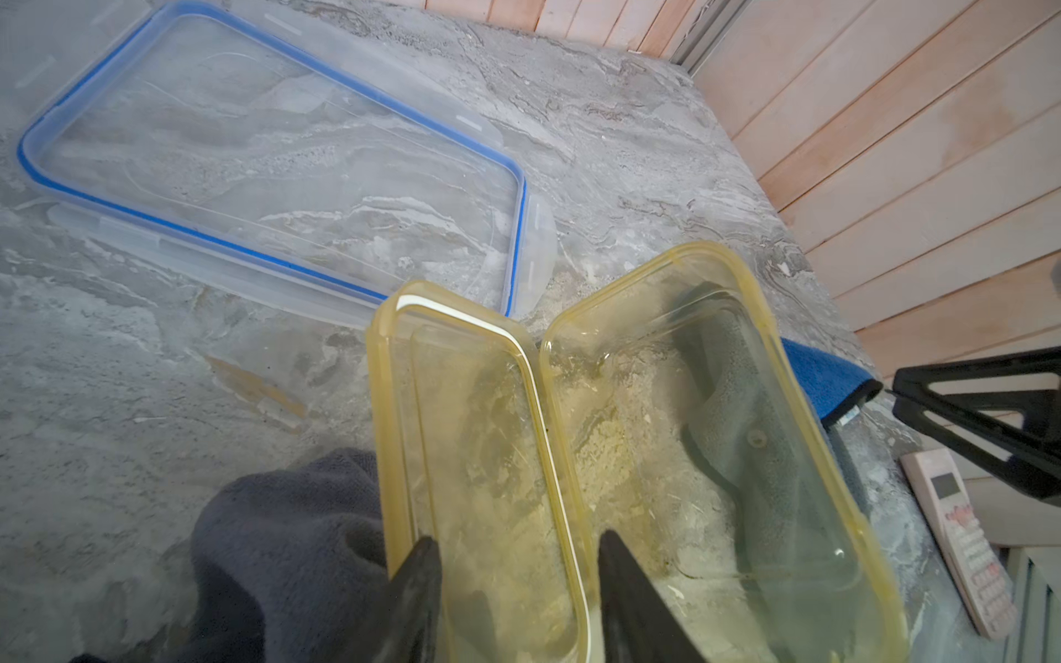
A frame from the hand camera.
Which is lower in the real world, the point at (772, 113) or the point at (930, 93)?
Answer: The point at (772, 113).
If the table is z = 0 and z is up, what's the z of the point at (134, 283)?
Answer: 0.0 cm.
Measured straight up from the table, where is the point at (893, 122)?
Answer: 11.7 cm.
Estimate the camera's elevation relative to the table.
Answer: 19.7 cm.
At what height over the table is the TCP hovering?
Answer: 10.0 cm.
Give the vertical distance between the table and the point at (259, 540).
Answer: 5.8 cm.
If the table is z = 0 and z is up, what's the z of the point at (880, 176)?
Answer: 8.4 cm.
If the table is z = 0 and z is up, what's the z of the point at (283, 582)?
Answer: 6.6 cm.
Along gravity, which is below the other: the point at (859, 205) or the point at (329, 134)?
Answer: The point at (329, 134).
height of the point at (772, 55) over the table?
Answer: 7.1 cm.
